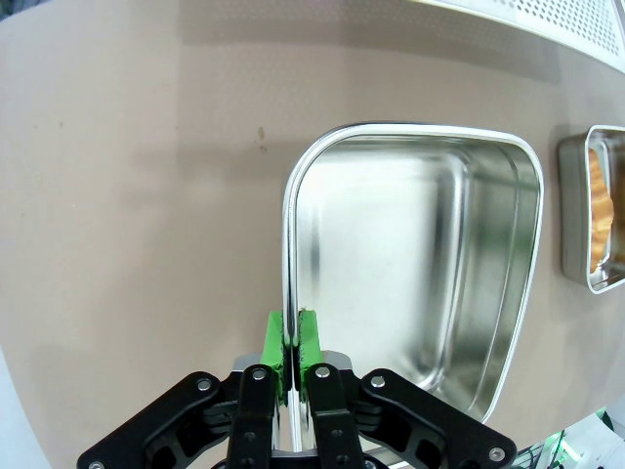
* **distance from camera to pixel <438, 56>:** 0.299 m
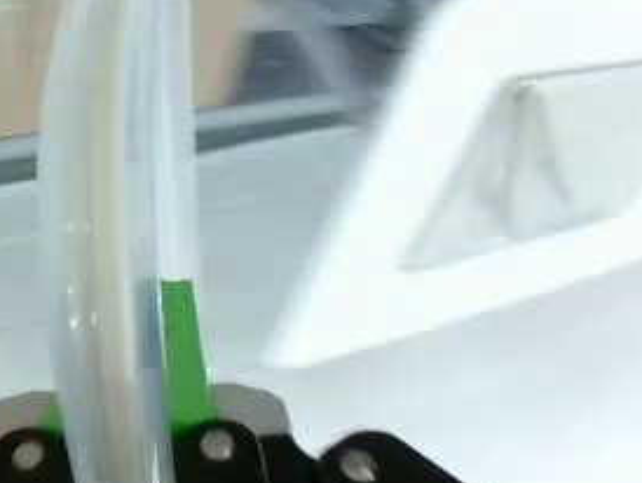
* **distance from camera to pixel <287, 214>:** 2.017 m
